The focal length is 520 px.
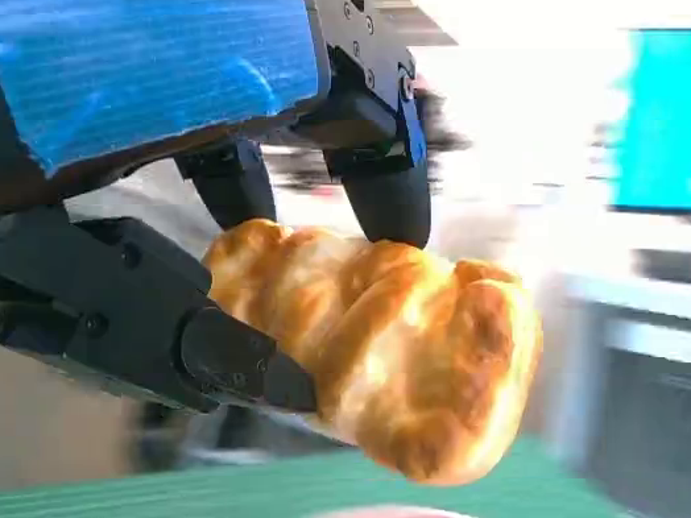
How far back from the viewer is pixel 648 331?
2.990ft

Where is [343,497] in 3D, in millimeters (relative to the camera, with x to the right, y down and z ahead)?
(-2, 185, 403)

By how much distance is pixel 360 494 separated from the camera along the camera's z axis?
1.338 ft

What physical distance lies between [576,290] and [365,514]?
2.633ft

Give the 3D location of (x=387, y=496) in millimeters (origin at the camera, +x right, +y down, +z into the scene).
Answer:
(32, 186, 408)

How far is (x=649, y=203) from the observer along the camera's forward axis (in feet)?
3.012

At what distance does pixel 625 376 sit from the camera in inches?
38.28

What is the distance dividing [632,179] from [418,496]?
756mm

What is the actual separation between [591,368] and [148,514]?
871 millimetres

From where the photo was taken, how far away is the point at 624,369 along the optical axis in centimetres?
97.0

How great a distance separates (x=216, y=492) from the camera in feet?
1.302

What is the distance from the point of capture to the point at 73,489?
0.383m

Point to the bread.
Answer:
(385, 353)

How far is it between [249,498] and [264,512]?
0.017 metres

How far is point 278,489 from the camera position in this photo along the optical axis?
407 mm
